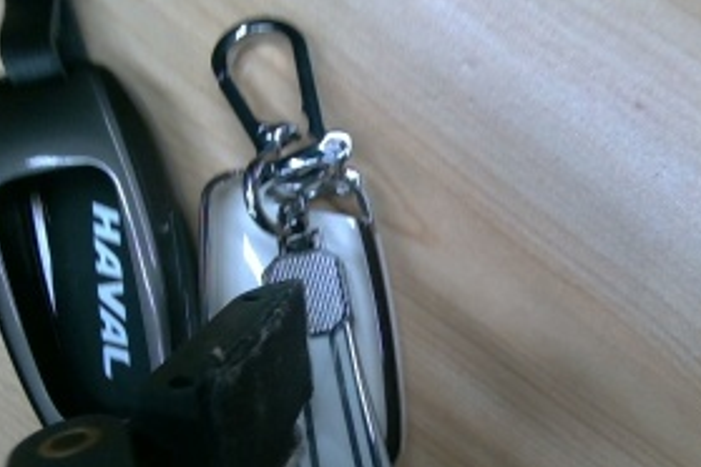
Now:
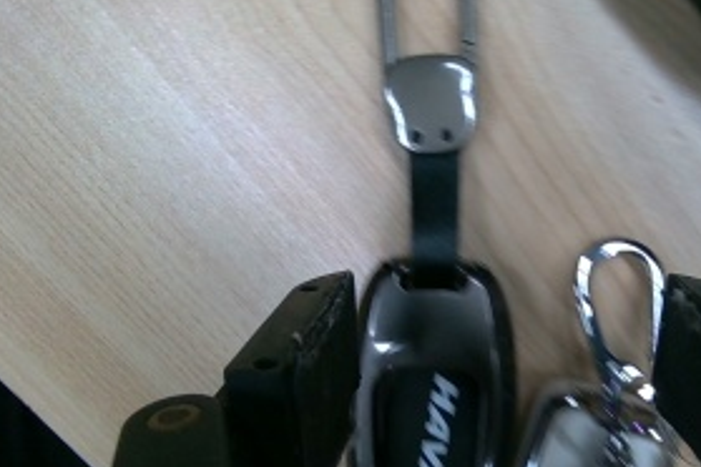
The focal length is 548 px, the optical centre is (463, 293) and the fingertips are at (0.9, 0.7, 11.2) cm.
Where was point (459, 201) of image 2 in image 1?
[52, 7]
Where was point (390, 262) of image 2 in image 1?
out of view
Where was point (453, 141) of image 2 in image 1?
out of view
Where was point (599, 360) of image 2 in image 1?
[250, 131]
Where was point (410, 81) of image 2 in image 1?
out of view
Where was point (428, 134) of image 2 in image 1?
out of view
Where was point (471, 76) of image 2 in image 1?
out of view
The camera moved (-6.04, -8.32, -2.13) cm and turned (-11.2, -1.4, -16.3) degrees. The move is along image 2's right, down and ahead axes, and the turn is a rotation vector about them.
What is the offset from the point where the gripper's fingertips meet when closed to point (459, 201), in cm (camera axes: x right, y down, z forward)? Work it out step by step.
Match in image 1: (52, 7)
Lens distortion: small
With the camera's turn undone = (52, 7) rotated by (11.2, 1.4, 16.3) degrees = (135, -264)
Parallax in y = -264 - 201 = -465 px
Pixels from centre = -264 - 293 = -557 px
Depth = (focal length × move down - pixels from centre × move ahead) / parallax = (548 × (-8.32) - (-557) × (-2.13)) / (-465) = (-4559.36 - 1186.41) / (-465) = -5745.77 / (-465) = 12.4 cm
Right of the camera = (x - centre x) × depth / focal length = (459 - 463) × 12.4 / 548 = -0.1 cm
Down from the camera = (y - centre y) × depth / focal length = (201 - 293) × 12.4 / 548 = -2.1 cm
From the fingertips = (right, down, depth) - fingertips = (-0.1, -2.1, 12.4) - (0.9, 0.7, 11.2) = (-1.0, -2.8, 1.2) cm
If I closed now, would that point be between the fingertips? no
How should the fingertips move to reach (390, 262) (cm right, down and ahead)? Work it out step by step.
Match in image 1: out of view, so can't triangulate
Depth ≈ 12.3 cm
Right of the camera = (x - centre x) × depth / focal length = (390 - 463) × 12.3 / 548 = -1.6 cm
Down from the camera = (y - centre y) × depth / focal length = (262 - 293) × 12.3 / 548 = -0.7 cm
From the fingertips = (right, down, depth) - fingertips = (-1.6, -0.7, 12.3) - (0.9, 0.7, 11.2) = (-2.5, -1.4, 1.1) cm
If I closed now, would that point be between the fingertips? maybe
